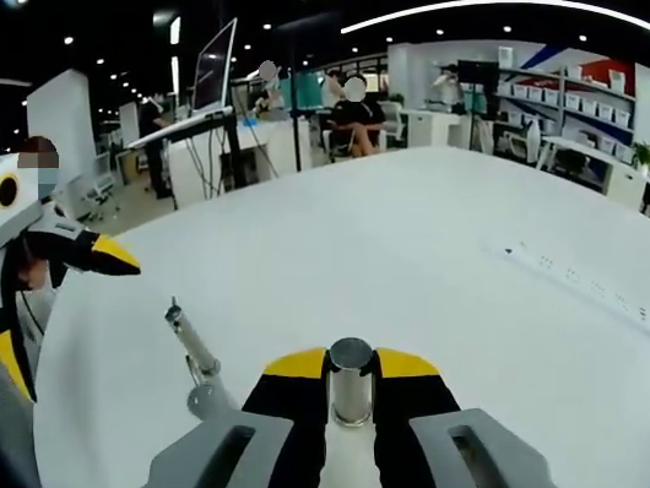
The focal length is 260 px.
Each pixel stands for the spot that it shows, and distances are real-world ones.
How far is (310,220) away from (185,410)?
293 millimetres

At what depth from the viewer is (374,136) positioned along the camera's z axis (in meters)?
2.221

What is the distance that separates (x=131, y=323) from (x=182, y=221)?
0.248m

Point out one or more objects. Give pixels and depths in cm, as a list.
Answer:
- pin (350, 381): 10.5 cm

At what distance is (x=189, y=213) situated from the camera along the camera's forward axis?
440 mm

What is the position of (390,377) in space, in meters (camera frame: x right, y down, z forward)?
(0.023, 0.049, 0.084)

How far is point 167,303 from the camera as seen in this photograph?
23.5 centimetres

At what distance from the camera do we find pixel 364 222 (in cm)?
35.6

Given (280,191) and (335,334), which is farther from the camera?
(280,191)

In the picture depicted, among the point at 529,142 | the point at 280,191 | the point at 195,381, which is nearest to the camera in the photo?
the point at 195,381

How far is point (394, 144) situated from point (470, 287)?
11.995 feet

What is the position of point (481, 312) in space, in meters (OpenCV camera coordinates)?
(0.138, 0.062, 0.195)

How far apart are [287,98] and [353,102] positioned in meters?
0.829

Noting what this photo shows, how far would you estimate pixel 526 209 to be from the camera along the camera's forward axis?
0.362 m

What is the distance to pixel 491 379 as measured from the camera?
138 millimetres

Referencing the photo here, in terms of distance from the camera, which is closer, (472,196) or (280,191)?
(472,196)

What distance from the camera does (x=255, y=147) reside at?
1.963 m

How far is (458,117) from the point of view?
3.035m
